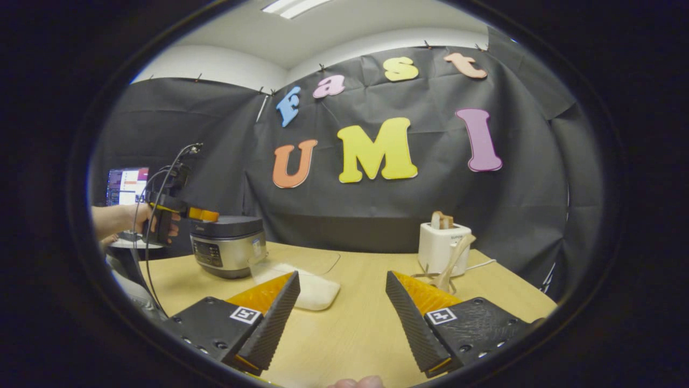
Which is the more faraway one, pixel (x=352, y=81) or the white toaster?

pixel (x=352, y=81)

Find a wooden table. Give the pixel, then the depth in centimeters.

(x=355, y=334), 24.9 cm

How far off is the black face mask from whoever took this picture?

There isn't a black face mask in this view.

